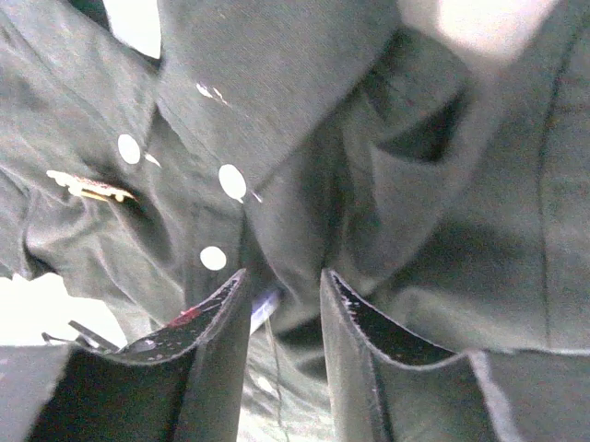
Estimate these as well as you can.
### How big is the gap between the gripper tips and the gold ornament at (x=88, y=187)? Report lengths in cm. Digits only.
13.9

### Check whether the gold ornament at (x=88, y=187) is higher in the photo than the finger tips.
yes

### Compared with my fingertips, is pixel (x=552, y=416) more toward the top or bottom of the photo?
bottom

